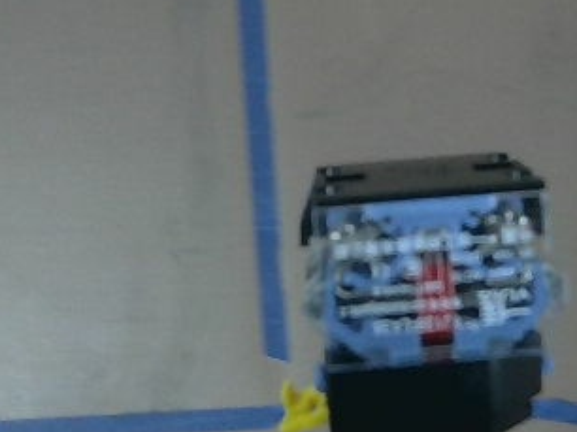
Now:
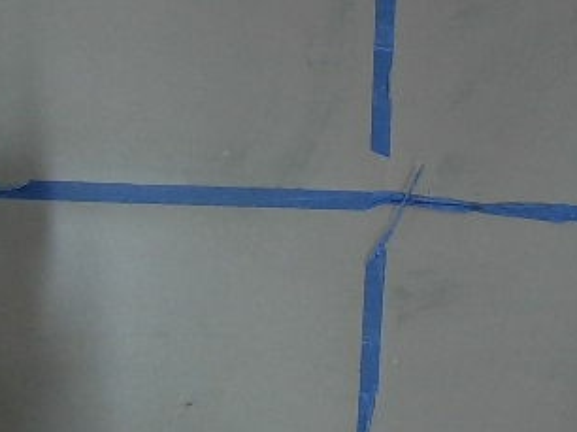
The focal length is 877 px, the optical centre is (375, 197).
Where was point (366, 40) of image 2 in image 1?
[244, 220]
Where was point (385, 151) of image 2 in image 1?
[283, 355]
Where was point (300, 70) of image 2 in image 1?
[164, 266]
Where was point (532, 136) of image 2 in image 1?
hidden
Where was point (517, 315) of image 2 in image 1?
out of view
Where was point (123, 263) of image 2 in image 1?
out of view
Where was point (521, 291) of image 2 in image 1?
out of view
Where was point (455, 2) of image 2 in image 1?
[353, 163]
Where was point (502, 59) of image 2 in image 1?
hidden
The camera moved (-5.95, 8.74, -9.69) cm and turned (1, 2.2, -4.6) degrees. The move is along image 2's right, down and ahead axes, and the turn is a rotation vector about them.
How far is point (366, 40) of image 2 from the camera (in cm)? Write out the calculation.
In image 1: (244, 220)
Lens distortion: small
Without the rotation = (244, 220) rotated by (-1, -2.2, 4.6) degrees = (207, 223)
Shift in y = 223 - 40 = 183 px
Pixels from centre = 223 - 197 = 26 px
Depth = (focal length × move down - pixels from centre × move ahead) / shift = (877 × 8.74 - 26 × (-9.69)) / 183 = (7664.98 - (-251.94)) / 183 = 7916.92 / 183 = 43.3 cm
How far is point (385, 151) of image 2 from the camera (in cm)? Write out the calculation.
In image 1: (283, 355)
Lens distortion: small
Without the rotation = (283, 355) rotated by (-1, -2.2, 4.6) degrees = (235, 362)
Shift in y = 362 - 151 = 211 px
Pixels from centre = 362 - 197 = 165 px
Depth = (focal length × move down - pixels from centre × move ahead) / shift = (877 × 8.74 - 165 × (-9.69)) / 211 = (7664.98 - (-1598.85)) / 211 = 9263.83 / 211 = 43.9 cm
